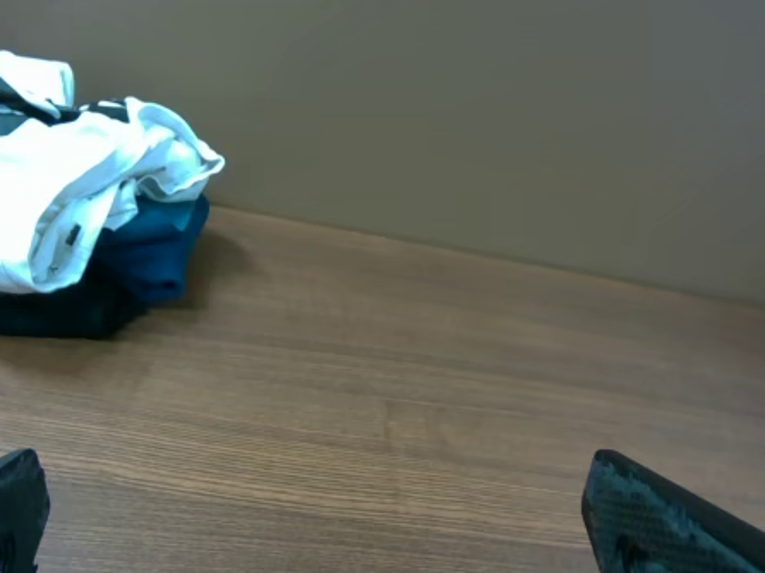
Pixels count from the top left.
Along the approach axis only, how far from the fingertips to the white garment at (x=38, y=184)? Answer: Approximately 0.250 meters.
Gripper needs to go left or right to reach the white garment at (x=38, y=184)? Answer: Left.
